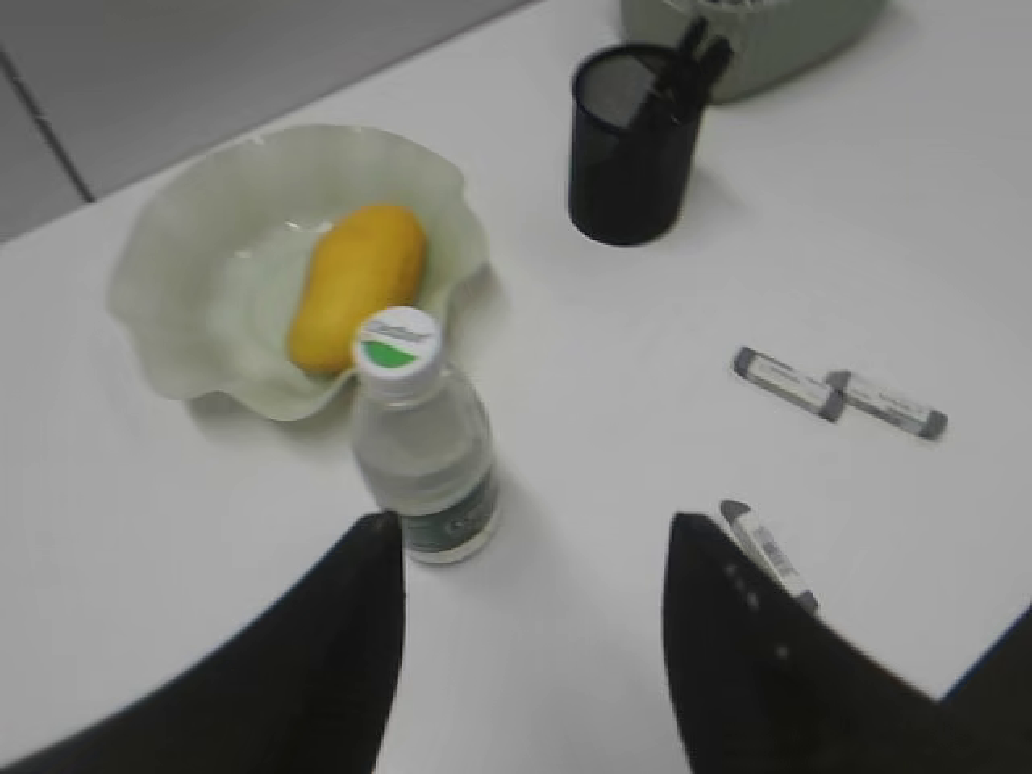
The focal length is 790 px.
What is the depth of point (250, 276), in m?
0.514
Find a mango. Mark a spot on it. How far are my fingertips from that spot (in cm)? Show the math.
Where the fingertips would meet: pixel (534, 592), depth ≈ 12.0 cm
Mango: pixel (366, 262), depth ≈ 45.0 cm
Ahead = object depth - fingertip depth = 45.0 - 12.0 = 33.0 cm
Right of the fingertips ≈ -8.7 cm
Down from the fingertips ≈ -9.0 cm
Distance = √(ahead² + right² + down²) = √(33.0² + (-8.7)² + (-9.0)²) = 35.3 cm
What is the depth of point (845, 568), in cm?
39.7
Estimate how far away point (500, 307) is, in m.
0.497
